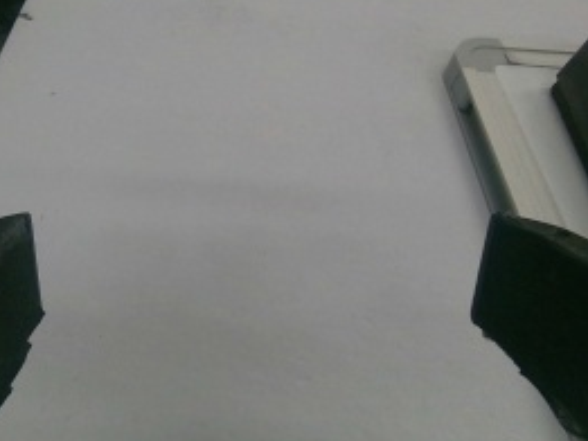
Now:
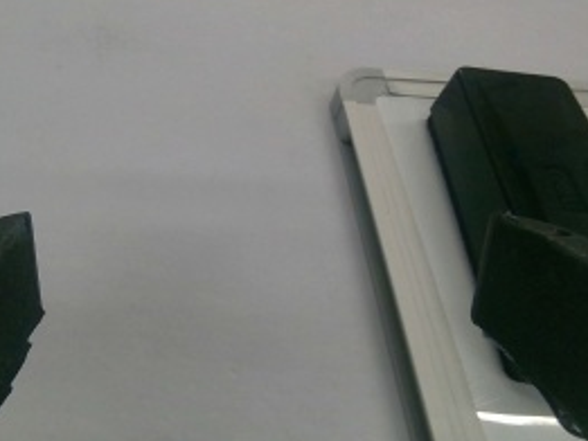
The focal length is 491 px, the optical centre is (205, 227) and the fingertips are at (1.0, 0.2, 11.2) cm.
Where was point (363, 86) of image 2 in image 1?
[481, 55]
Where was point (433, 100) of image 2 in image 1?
[559, 67]
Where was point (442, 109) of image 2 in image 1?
[572, 74]
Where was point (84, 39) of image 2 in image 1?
[195, 10]
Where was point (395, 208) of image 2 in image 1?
[524, 170]
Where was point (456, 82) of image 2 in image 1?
out of view
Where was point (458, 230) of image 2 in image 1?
out of view
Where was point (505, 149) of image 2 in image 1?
out of view
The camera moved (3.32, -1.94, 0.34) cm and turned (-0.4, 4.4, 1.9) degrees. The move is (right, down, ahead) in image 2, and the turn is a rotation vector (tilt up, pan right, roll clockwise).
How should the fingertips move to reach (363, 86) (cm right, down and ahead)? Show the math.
In image 1: (481, 55)
Lens distortion: small
With the camera's turn undone = (481, 55) rotated by (0.4, -4.4, -1.9) degrees = (428, 50)
Disparity in x = 428 − 363 = 65 px
Pixels from centre = 428 − 205 = 223 px
Depth = (focal length × move right − pixels from centre × move ahead) ÷ disparity = (491 × 3.32 − 223 × 0.34) ÷ 65 = (1630.12 − 75.82) ÷ 65 = 1554.3 ÷ 65 = 23.9 cm
Right of the camera = (x − centre x) × depth ÷ focal length = (363 − 205) × 23.9 ÷ 491 = 7.7 cm
Down from the camera = (y − centre y) × depth ÷ focal length = (86 − 227) × 23.9 ÷ 491 = -6.9 cm
From the fingertips = (right, down, depth) − fingertips = (7.7, -6.9, 23.9) − (1.0, 0.2, 11.2) = (6.7, -7.1, 12.7) cm
Would closing now pinch that exact spot? no
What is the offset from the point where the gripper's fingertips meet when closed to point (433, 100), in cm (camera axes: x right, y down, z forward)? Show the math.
In image 1: (559, 67)
Lens distortion: small
With the camera's turn undone = (559, 67) rotated by (0.4, -4.4, -1.9) degrees = (500, 61)
Disparity in x = 500 − 433 = 67 px
Pixels from centre = 500 − 205 = 295 px
Depth = (focal length × move right − pixels from centre × move ahead) ÷ disparity = (491 × 3.32 − 295 × 0.34) ÷ 67 = (1630.12 − 100.3) ÷ 67 = 1529.82 ÷ 67 = 22.8 cm
Right of the camera ≈ 10.7 cm
Down from the camera ≈ -6.0 cm
From the fingertips = (right, down, depth) − fingertips = (10.7, -6.0, 22.8) − (1.0, 0.2, 11.2) = (9.7, -6.2, 11.6) cm
Would closing now pinch that exact spot? no
